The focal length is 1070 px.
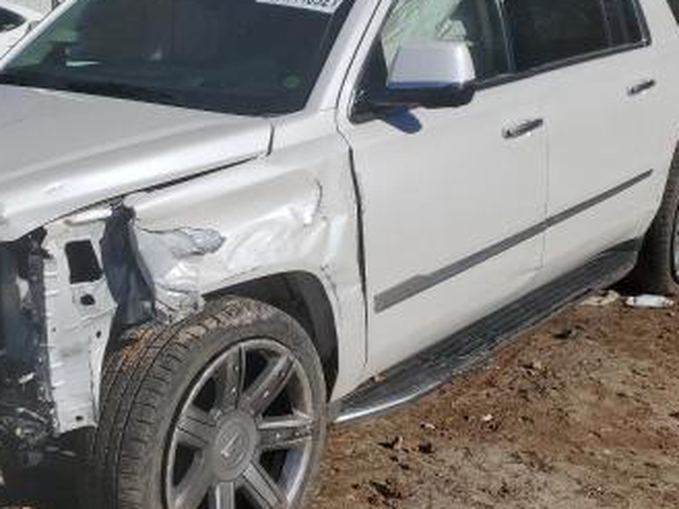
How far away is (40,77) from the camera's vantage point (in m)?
3.95

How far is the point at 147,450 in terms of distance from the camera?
9.19 feet

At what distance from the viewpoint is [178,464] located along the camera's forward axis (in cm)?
310

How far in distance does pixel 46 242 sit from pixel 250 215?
2.03 feet

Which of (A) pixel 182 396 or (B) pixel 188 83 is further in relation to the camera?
(B) pixel 188 83

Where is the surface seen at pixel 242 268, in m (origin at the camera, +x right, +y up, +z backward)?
(-0.27, -0.04, -2.96)

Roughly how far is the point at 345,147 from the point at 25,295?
3.68 feet

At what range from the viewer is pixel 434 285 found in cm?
372

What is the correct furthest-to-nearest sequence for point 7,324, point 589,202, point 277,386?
point 589,202, point 277,386, point 7,324

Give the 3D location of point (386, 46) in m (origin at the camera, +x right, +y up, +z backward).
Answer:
(0.16, 0.71, -3.66)

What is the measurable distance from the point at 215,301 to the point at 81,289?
44 centimetres

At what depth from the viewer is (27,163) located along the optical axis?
113 inches

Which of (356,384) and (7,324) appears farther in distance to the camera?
(356,384)

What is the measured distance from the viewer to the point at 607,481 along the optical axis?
12.7ft

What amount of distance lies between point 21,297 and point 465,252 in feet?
5.60

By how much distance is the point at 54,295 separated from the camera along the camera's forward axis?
8.67ft

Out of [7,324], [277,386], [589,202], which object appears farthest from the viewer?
[589,202]

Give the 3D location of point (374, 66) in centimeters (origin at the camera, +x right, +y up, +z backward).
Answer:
(12, 62, -355)

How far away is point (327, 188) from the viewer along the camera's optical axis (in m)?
3.22

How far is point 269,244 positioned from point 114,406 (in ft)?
2.08

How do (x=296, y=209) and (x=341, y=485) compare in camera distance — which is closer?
(x=296, y=209)

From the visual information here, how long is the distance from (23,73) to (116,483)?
191 centimetres

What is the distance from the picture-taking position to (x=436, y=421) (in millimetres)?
4318
